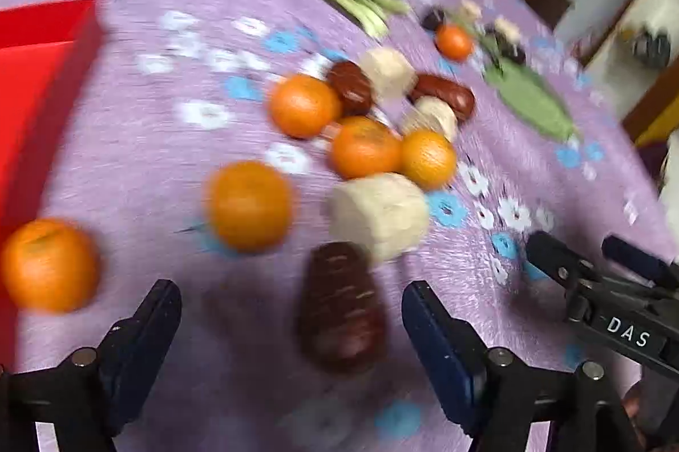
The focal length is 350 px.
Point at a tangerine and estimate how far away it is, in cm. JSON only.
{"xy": [363, 149], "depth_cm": 15.5}
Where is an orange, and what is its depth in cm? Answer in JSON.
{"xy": [249, 198], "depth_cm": 12.3}
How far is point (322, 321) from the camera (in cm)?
11.1
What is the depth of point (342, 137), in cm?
16.0
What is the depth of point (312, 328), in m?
0.11
